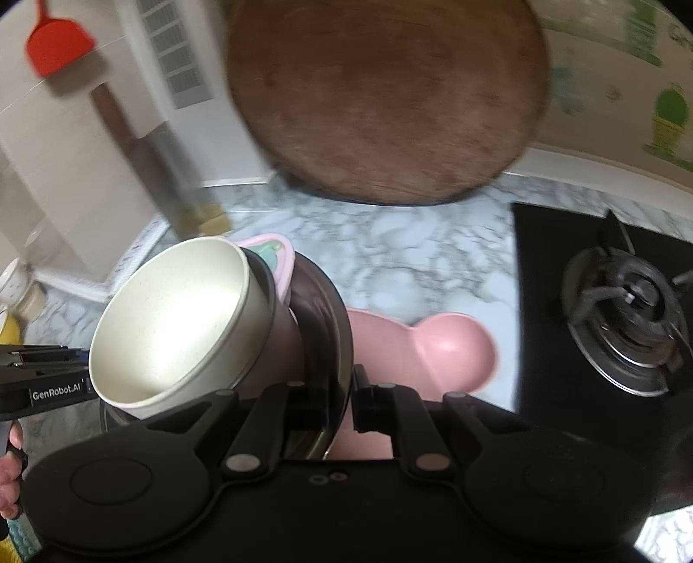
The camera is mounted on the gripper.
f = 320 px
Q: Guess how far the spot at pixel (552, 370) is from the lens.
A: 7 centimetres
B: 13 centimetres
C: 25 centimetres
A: C
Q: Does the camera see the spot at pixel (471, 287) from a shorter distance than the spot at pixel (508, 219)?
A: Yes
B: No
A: A
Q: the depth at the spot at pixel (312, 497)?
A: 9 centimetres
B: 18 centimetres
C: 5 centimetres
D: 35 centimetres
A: C
